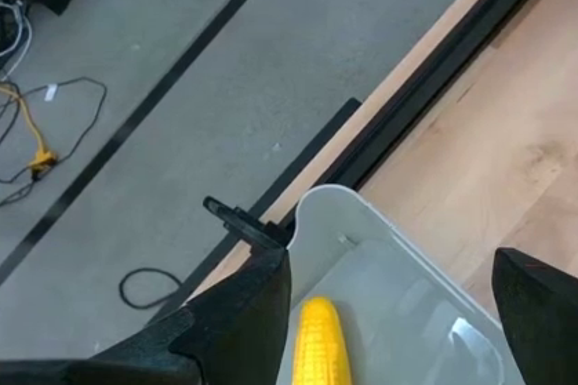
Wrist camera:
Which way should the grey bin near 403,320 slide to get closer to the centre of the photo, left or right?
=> left
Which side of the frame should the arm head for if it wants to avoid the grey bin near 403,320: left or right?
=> left
